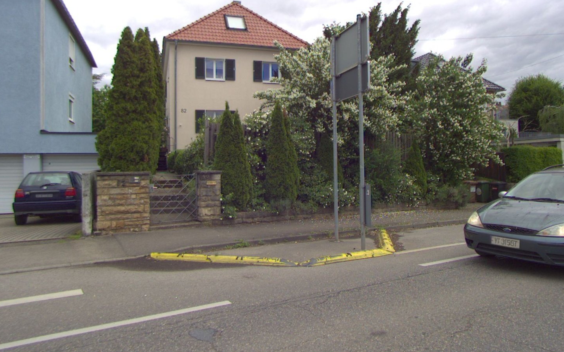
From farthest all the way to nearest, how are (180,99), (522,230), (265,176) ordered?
1. (180,99)
2. (265,176)
3. (522,230)

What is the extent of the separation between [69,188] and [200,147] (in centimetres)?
372

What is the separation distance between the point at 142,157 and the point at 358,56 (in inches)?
206

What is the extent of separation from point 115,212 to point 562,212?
7774 millimetres

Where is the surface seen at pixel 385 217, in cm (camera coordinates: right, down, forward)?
(258, 99, 999)

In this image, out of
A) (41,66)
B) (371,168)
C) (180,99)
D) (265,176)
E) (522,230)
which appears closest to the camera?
(522,230)

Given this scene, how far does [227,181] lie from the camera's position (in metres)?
9.48

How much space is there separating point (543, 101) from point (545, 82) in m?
5.30

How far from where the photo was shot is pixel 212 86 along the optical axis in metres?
21.8

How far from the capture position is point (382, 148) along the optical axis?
473 inches

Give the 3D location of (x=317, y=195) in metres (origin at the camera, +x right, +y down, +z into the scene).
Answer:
(1.00, 0.51, 10.99)

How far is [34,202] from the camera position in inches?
380

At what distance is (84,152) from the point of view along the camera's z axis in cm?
1394

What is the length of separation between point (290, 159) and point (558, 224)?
6158 millimetres

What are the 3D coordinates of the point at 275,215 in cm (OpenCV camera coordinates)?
(-16, 94, 949)

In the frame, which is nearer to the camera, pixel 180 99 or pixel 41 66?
pixel 41 66

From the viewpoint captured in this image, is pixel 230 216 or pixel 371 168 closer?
pixel 230 216

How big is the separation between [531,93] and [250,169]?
4185 cm

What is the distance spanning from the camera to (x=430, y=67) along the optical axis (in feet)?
48.0

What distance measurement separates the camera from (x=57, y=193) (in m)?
9.77

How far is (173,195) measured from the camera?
8.85 m

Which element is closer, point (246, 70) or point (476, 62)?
point (476, 62)

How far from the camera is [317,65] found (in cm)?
1184
